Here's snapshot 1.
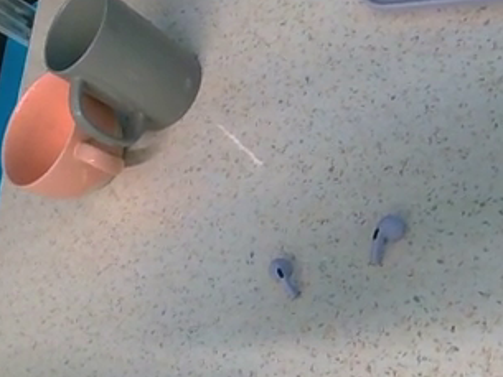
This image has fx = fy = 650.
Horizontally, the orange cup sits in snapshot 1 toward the left.
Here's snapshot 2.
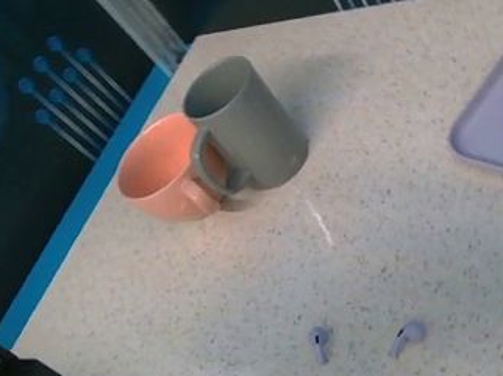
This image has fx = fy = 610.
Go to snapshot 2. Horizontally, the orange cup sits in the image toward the left.
